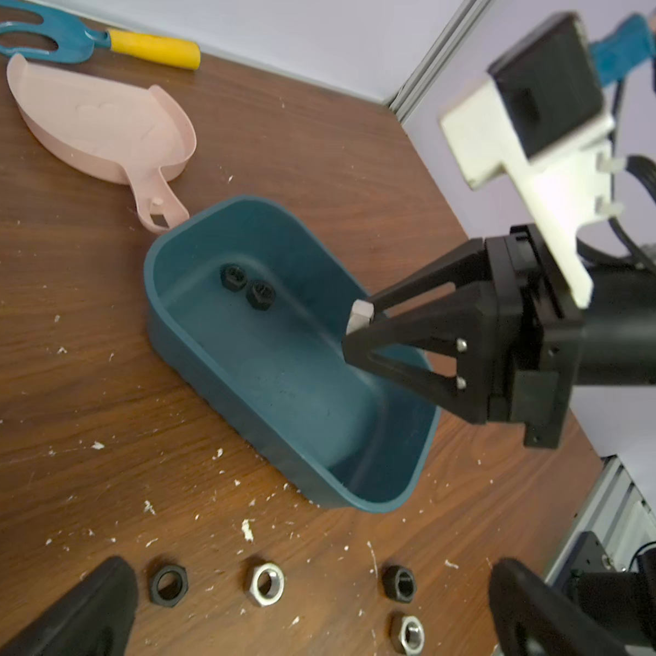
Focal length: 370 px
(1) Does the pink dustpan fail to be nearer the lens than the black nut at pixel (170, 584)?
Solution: Yes
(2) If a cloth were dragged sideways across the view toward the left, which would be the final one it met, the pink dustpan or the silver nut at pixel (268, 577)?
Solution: The pink dustpan
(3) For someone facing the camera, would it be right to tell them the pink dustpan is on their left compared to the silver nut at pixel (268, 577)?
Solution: No
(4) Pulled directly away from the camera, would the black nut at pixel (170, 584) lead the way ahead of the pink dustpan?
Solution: No
